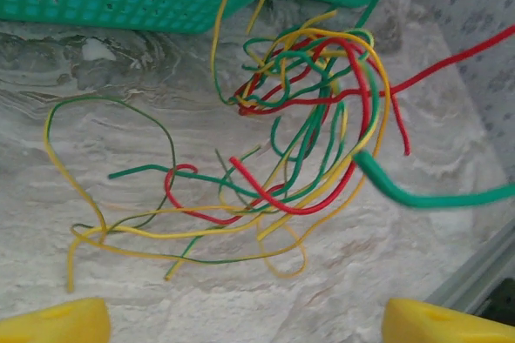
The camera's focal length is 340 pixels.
[request] Where does the teal basket near (182, 6) lie vertically with respect to the gripper's line of approach, according to the wrist camera?
A) down by 84 mm B) up by 84 mm
[reply] B
[request] How much further along its pointing direction must the tool tip go to reach the level of the teal basket near (182, 6)?
A) 191 mm B) 50 mm C) 25 mm D) 97 mm
[reply] A
